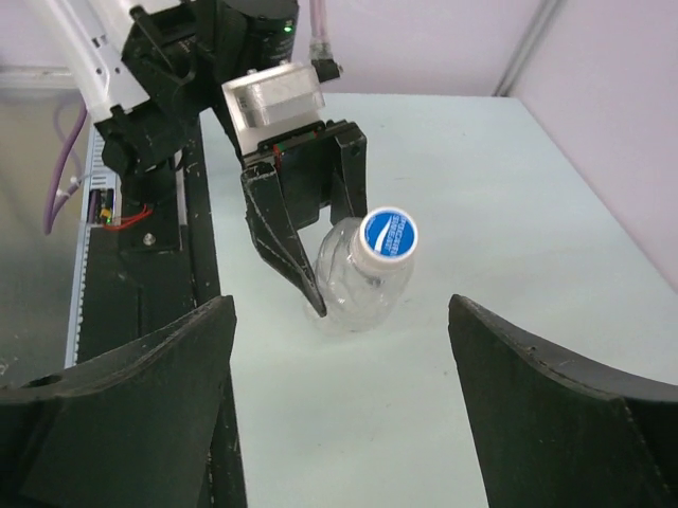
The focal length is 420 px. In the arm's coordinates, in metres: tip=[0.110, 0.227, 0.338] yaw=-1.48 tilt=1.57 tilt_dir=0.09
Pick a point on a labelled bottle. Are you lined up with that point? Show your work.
Labelled bottle: at (366, 256)
Where the gripper would land if lowered straight down: (279, 482)
Gap right in the image ≈ 0.016 m
Gap up in the image ≈ 0.043 m
Image right, in the arm's axes = (cos(yaw), sin(yaw)) = (cos(-1.48), sin(-1.48)) = (0.091, -0.996)
Image up, in the arm's axes = (-sin(yaw), cos(yaw)) = (0.996, 0.091)
Move = gap right * image right + gap up * image up = 0.016 * (0.091, -0.996) + 0.043 * (0.996, 0.091) = (0.044, -0.012) m
Target = tip + move = (0.110, 0.227) + (0.044, -0.012) = (0.154, 0.215) m
Length of the move = sqrt(0.044^2 + (-0.012)^2) = 0.046 m
Lined up (within 0.02 m)? 0.046 >= 0.02, so no
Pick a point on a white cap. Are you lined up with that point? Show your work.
White cap: at (385, 240)
Where the gripper would land if lowered straight down: (279, 482)
Gap right in the image ≈ 0.023 m
Gap up in the image ≈ 0.046 m
Image right, in the arm's axes = (cos(yaw), sin(yaw)) = (cos(-1.48), sin(-1.48)) = (0.091, -0.996)
Image up, in the arm's axes = (-sin(yaw), cos(yaw)) = (0.996, 0.091)
Move = gap right * image right + gap up * image up = 0.023 * (0.091, -0.996) + 0.046 * (0.996, 0.091) = (0.048, -0.019) m
Target = tip + move = (0.110, 0.227) + (0.048, -0.019) = (0.158, 0.208) m
Length of the move = sqrt(0.048^2 + (-0.019)^2) = 0.052 m
Lined up (within 0.02 m)? 0.052 >= 0.02, so no
